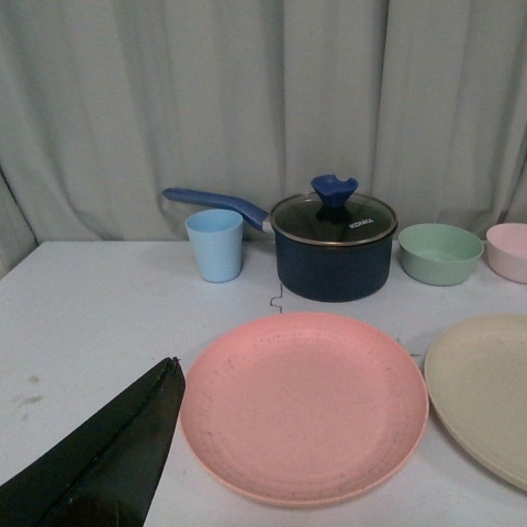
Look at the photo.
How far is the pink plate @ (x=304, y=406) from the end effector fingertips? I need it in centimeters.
Around 34.0 cm, I'd say.
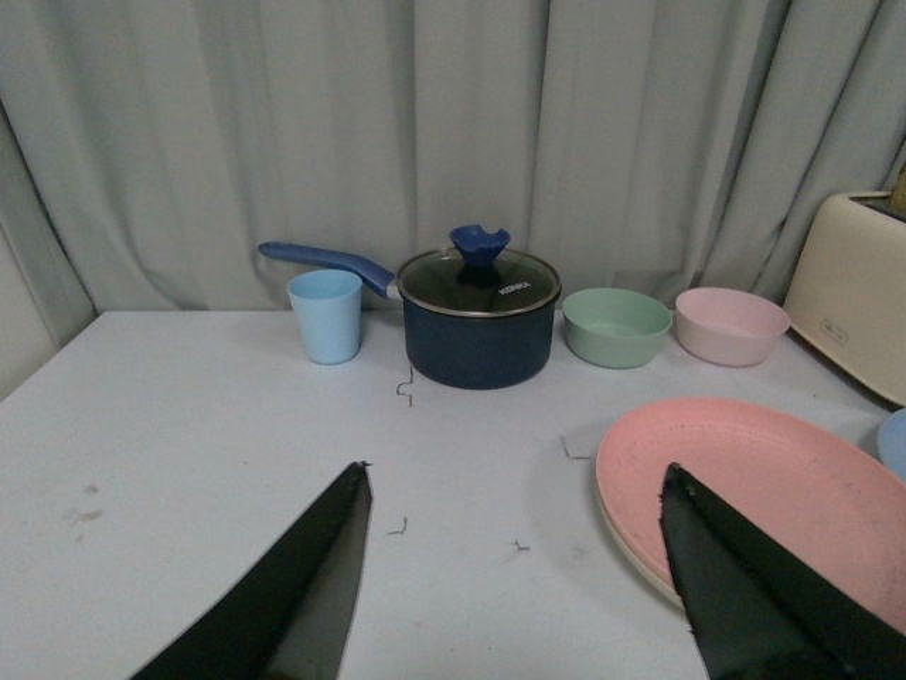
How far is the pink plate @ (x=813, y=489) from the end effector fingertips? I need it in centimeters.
Around 43.5 cm, I'd say.
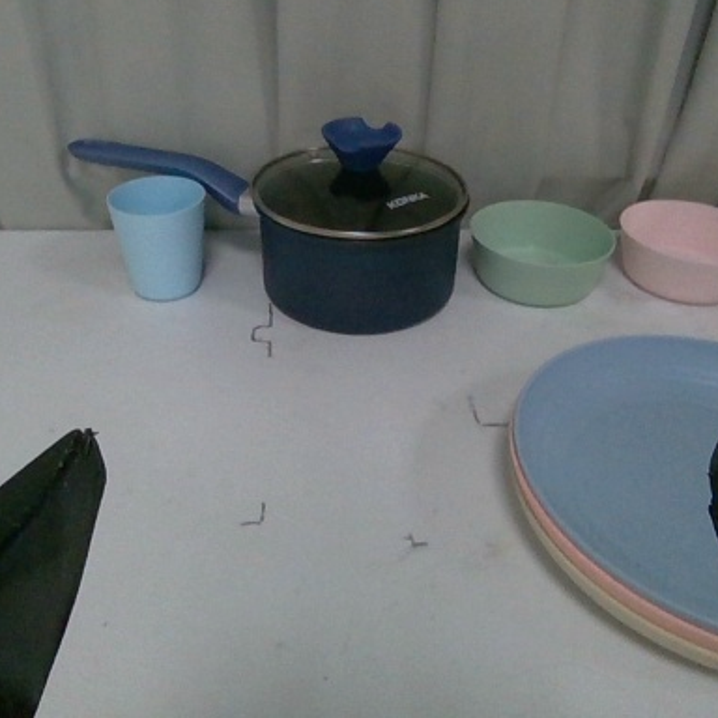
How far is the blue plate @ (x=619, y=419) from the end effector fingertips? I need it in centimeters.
Around 41.1 cm, I'd say.
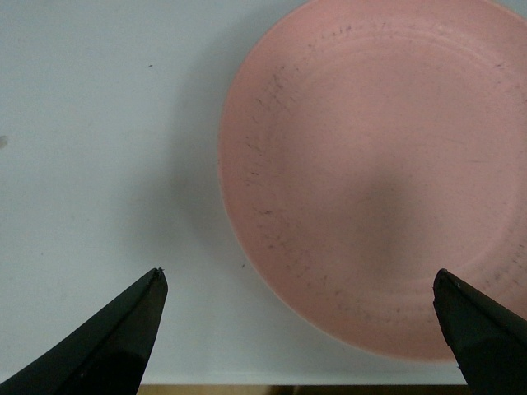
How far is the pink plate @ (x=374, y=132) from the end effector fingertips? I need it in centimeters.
Around 14.4 cm, I'd say.
